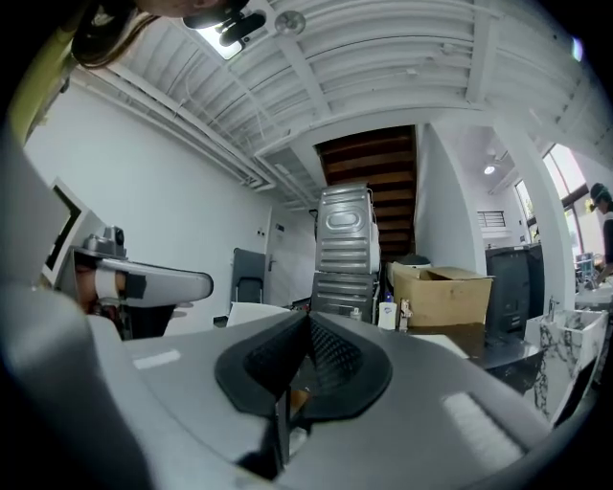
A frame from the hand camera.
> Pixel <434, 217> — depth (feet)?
4.5 ft.
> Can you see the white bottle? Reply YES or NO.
YES.
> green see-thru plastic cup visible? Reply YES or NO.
NO.
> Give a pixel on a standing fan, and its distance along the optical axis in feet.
I don't see the standing fan anywhere in the frame.
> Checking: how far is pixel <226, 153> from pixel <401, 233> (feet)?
9.9 ft.
